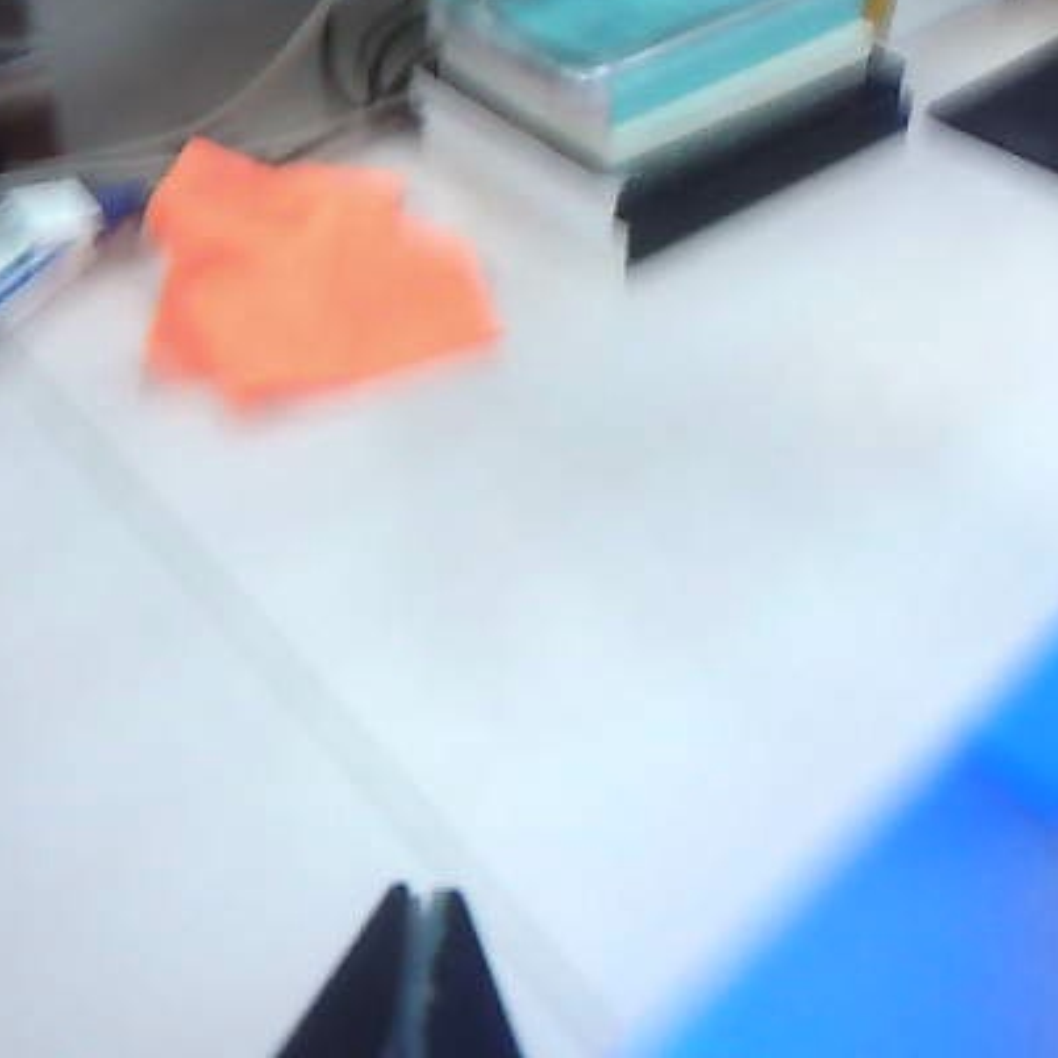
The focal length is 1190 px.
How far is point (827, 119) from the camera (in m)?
0.826
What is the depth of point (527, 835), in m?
0.463
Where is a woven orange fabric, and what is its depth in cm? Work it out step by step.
Position in the image: (303, 282)
Opposite edges: (169, 272), (477, 272)
Size in the image = 477 - 169 = 308 px
True size ~ 17.8 cm
Distance = focal length * true size / size in the image = 1190 * 17.8 / 308 = 68.8 cm
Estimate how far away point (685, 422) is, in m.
0.646
